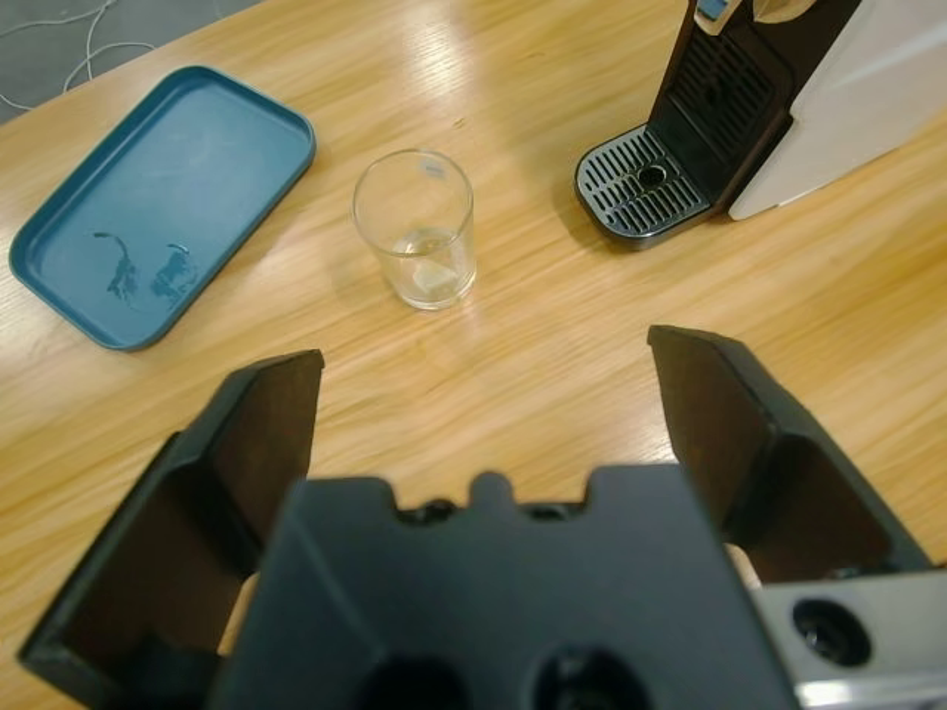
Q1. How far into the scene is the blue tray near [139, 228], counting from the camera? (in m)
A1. 0.357 m

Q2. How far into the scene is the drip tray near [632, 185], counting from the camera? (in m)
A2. 0.319 m

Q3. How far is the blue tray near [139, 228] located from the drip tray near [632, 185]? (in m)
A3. 0.392 m

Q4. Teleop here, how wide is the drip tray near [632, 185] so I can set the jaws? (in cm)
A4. 7.3 cm

